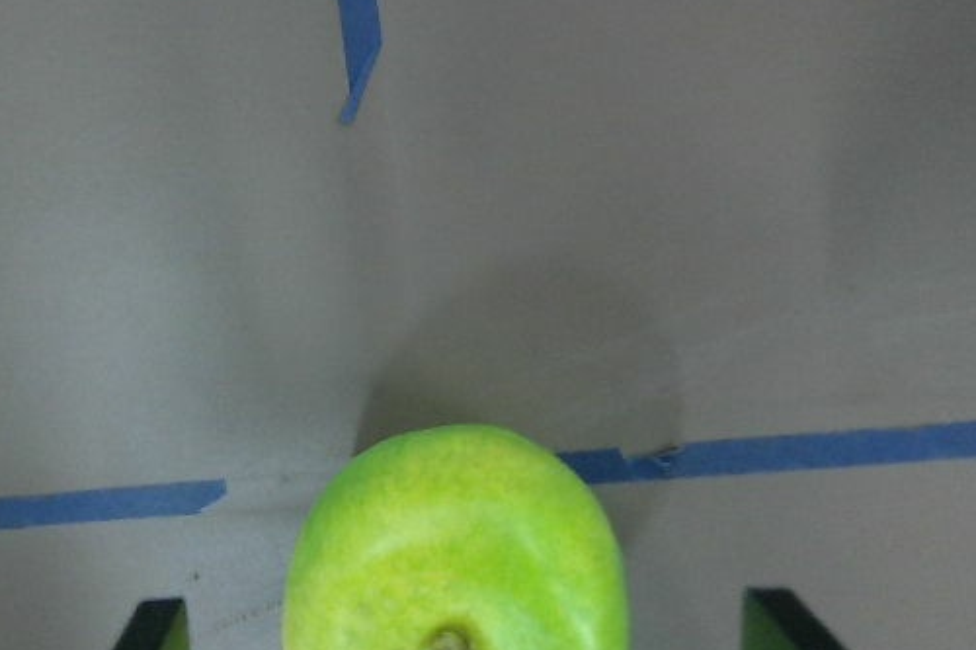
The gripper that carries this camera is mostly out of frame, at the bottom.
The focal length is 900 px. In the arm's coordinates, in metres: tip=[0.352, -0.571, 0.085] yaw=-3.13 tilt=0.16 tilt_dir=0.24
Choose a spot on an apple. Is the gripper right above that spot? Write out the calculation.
Apple: pixel (455, 602)
Spot straight below the gripper: (473, 546)
Offset right in the image ≈ -0.003 m
Offset up in the image ≈ -0.012 m
Image right, in the arm's axes = (cos(yaw), sin(yaw)) = (cos(-3.13), sin(-3.13)) = (-1.000, -0.012)
Image up, in the arm's axes = (-sin(yaw), cos(yaw)) = (0.012, -1.000)
Move = offset right · image right + offset up · image up = -0.003 · (-1.000, -0.012) + (-0.012) · (0.012, -1.000) = (0.003, 0.012) m
Goal = tip + move = (0.352, -0.571) + (0.003, 0.012) = (0.355, -0.559) m
Length of the move = √(0.003² + 0.012²) = 0.012 m
Lined up (within 0.02 m)? 0.012 < 0.02, so yes
